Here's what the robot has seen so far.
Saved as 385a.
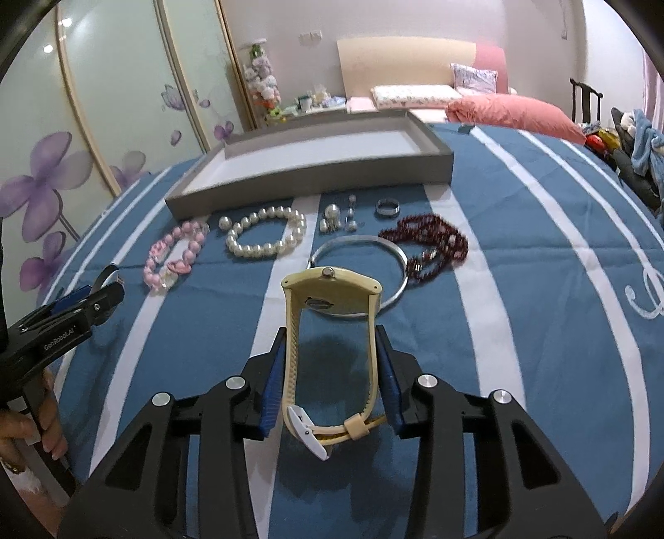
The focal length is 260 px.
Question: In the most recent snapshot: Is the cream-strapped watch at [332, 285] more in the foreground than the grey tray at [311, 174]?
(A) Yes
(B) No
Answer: (A)

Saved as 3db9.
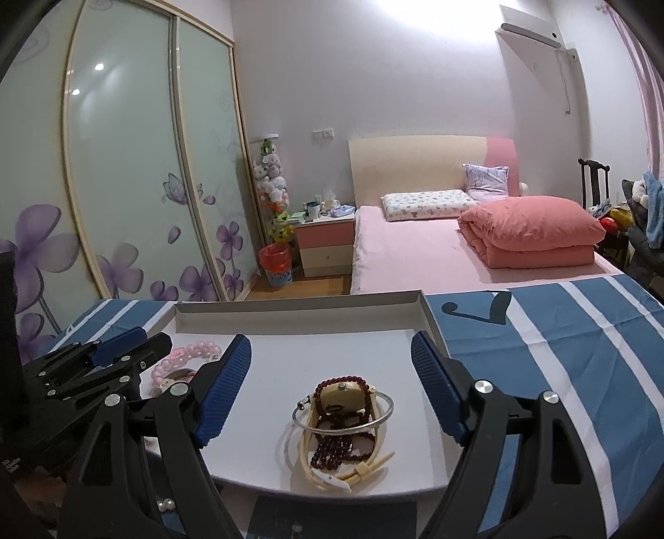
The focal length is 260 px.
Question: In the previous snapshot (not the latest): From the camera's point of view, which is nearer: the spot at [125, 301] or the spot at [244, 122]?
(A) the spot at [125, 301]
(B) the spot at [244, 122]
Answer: (A)

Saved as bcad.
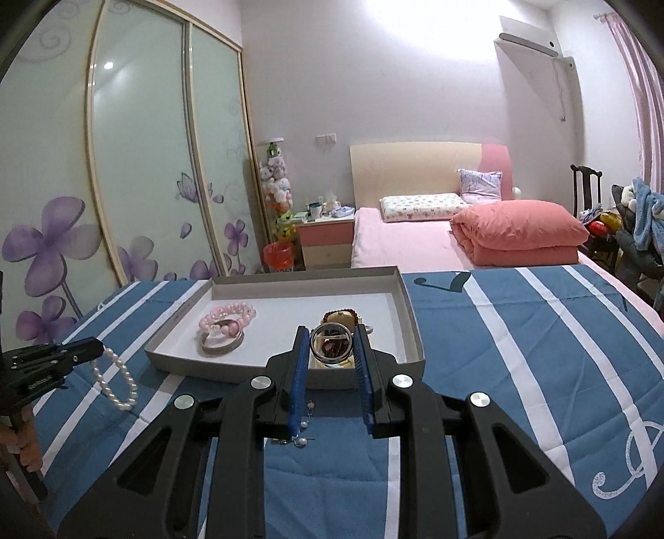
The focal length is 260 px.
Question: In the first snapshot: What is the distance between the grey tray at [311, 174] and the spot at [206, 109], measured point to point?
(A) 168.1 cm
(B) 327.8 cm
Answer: (A)

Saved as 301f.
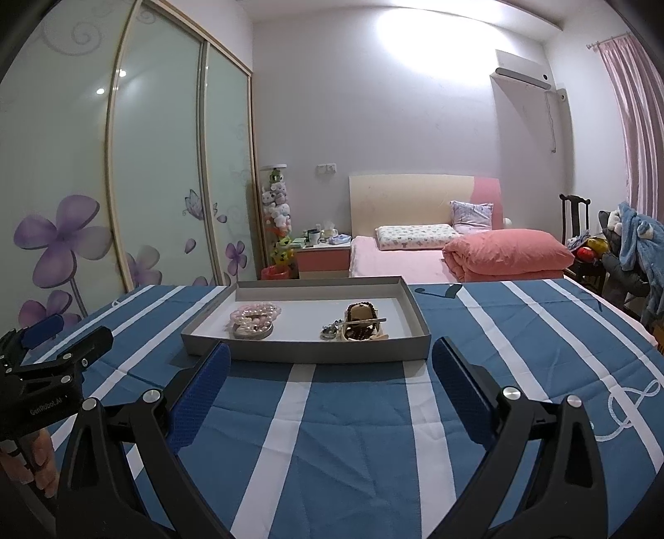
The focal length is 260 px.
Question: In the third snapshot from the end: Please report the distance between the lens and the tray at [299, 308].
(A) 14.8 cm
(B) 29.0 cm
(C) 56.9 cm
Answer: (B)

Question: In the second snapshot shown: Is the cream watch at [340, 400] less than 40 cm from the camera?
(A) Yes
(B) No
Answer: (A)

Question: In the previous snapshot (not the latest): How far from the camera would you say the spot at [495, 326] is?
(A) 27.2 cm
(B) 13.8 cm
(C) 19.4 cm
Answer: (A)

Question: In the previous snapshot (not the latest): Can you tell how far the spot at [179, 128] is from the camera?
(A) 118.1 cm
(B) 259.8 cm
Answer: (A)

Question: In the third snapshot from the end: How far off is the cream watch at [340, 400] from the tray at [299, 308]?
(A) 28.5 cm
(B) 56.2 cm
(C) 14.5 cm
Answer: (C)

